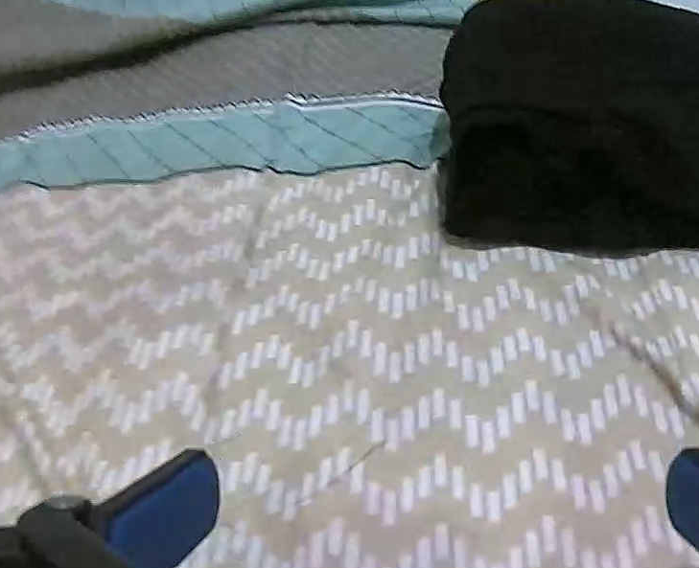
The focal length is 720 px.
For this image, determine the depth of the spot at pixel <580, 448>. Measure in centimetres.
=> 26.9 centimetres.
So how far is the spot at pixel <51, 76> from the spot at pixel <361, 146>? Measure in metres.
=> 0.354 metres.
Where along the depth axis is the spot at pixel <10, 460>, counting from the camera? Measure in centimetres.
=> 29.2 centimetres.
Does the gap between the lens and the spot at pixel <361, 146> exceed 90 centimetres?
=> No.
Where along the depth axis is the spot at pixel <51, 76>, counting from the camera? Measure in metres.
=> 0.614 metres.
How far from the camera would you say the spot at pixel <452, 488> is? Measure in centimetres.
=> 26.6 centimetres.
